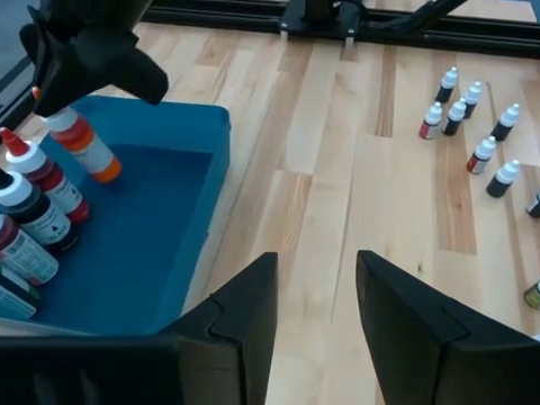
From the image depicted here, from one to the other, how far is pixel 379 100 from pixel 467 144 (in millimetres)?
130

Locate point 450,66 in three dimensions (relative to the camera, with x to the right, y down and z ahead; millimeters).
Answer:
(273, -205, 536)

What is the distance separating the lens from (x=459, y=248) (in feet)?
1.17

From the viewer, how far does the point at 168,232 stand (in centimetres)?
38.8

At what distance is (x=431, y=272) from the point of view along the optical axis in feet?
1.13

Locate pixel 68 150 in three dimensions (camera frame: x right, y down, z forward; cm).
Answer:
(-20.1, -5.2, 37.2)

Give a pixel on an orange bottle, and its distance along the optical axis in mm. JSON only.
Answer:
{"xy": [82, 141], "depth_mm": 370}

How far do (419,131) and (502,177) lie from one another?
0.12 m

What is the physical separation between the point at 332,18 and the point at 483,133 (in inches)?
11.82

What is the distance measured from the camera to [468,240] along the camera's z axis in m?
0.36

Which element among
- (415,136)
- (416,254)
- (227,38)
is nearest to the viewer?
(416,254)

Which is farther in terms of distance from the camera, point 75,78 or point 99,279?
point 99,279

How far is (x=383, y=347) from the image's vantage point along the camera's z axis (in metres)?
0.08

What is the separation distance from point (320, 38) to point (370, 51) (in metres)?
0.09

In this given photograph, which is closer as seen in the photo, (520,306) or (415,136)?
(520,306)

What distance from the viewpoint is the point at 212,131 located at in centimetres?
42.8

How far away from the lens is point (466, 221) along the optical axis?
37.6 cm

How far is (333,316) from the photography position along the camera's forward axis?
0.33 m
